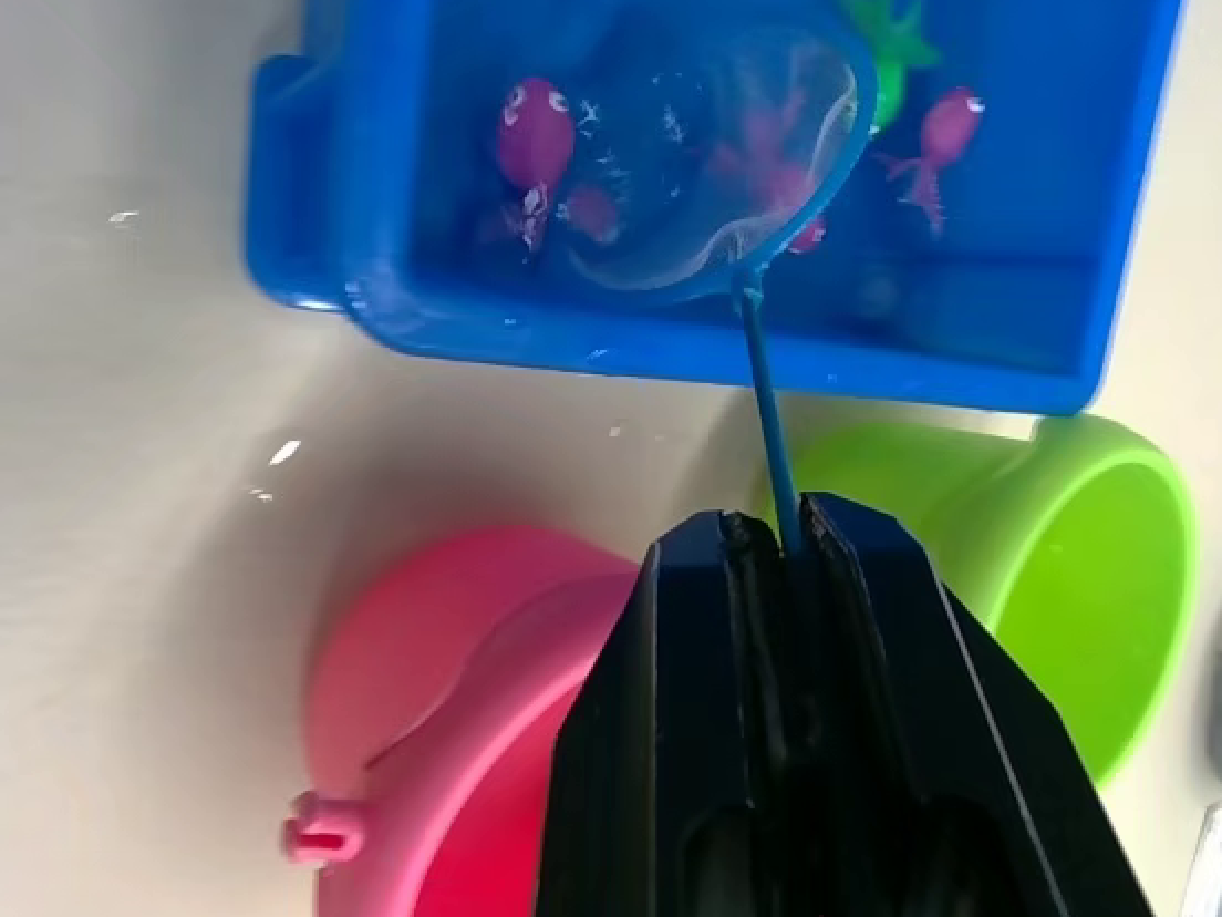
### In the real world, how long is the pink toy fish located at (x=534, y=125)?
3cm

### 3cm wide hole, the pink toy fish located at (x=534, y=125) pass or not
yep

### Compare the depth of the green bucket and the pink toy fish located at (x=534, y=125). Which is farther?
the green bucket

